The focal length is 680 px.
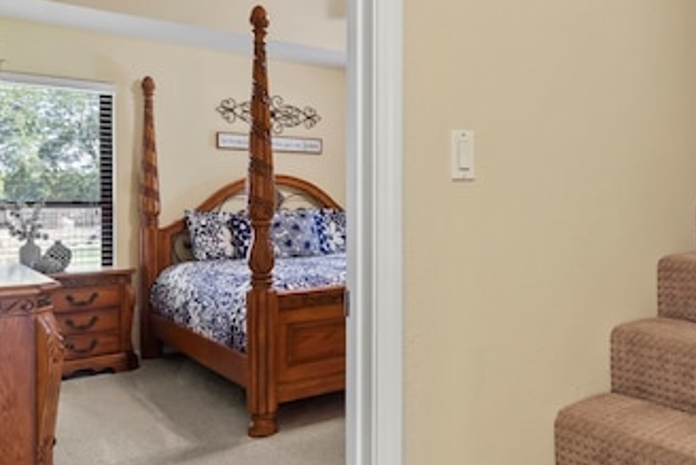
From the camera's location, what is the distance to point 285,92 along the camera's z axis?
5.79 metres

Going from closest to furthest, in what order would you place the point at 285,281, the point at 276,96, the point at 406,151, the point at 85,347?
the point at 406,151 → the point at 285,281 → the point at 85,347 → the point at 276,96

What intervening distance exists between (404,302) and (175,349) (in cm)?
386

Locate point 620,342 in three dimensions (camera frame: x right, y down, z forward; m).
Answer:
(0.77, 0.31, 1.83)

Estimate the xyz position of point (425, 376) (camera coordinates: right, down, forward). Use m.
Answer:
(0.18, 0.32, 1.54)

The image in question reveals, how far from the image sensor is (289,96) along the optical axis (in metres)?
5.81

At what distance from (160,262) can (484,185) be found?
4.00 meters

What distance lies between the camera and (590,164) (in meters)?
1.79

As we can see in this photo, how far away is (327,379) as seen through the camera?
142 inches

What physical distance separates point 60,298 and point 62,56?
1.65 metres

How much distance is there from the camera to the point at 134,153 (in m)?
5.29

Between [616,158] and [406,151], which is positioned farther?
[616,158]

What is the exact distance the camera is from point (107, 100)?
17.1 feet

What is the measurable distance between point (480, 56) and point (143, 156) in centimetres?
402

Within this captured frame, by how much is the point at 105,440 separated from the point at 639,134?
9.27 ft

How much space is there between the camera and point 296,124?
5.86 metres

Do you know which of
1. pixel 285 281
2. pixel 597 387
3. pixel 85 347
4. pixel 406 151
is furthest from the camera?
pixel 85 347

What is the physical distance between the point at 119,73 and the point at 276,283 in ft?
7.72

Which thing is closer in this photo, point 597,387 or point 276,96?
point 597,387

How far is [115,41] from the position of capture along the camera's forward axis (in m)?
5.19

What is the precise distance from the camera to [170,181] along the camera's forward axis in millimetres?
5382

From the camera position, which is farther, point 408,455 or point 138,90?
point 138,90

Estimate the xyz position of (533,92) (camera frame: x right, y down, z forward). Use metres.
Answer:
(0.47, -0.36, 1.67)
